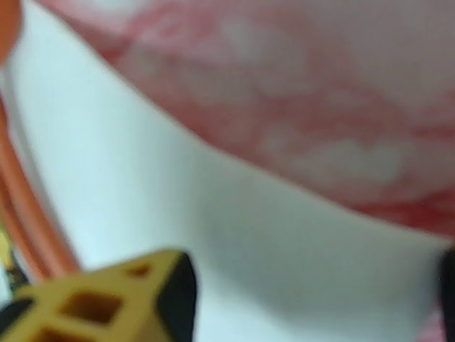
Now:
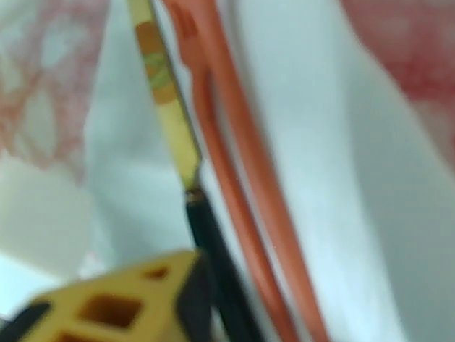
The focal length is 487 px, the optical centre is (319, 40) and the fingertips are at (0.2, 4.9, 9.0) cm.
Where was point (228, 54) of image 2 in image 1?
[10, 145]
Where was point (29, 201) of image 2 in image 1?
out of view
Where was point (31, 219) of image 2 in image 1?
out of view
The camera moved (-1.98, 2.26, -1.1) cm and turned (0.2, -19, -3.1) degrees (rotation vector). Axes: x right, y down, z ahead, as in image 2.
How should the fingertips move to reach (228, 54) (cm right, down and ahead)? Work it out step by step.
In image 1: (10, 145)
Lens distortion: too large to triangulate
Depth by eye ~ 14.8 cm
Right of the camera = (x - centre x) * depth / focal length = (228 - 319) * 14.8 / 487 = -2.8 cm
Down from the camera = (y - centre y) * depth / focal length = (54 - 40) * 14.8 / 487 = 0.4 cm
Offset = (right, down, depth) - fingertips = (-2.8, 0.4, 14.8) - (0.2, 4.9, 9.0) = (-3.0, -4.5, 5.8) cm
Between the fingers? no
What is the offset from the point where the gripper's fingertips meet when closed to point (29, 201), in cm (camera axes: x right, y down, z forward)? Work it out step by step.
In image 1: out of view, so can't triangulate
Depth by eye ~ 11.6 cm
Right of the camera ~ -8.5 cm
Down from the camera ~ 4.7 cm
Offset = (right, down, depth) - fingertips = (-8.5, 4.7, 11.6) - (0.2, 4.9, 9.0) = (-8.7, -0.2, 2.6) cm
Between the fingers? no
